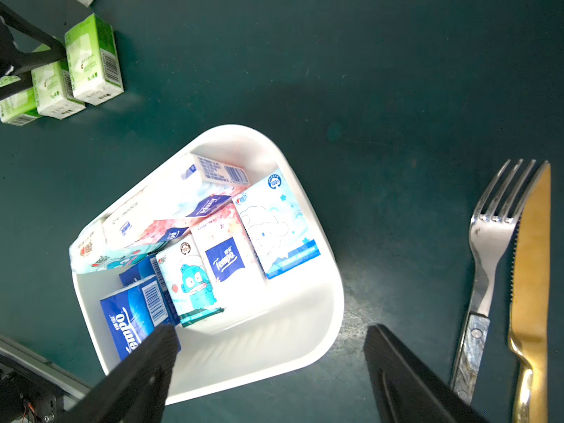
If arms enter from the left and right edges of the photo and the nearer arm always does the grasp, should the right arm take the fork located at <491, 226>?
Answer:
yes
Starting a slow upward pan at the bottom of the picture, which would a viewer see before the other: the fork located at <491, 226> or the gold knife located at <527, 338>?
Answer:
the gold knife
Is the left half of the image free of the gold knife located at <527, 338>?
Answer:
yes
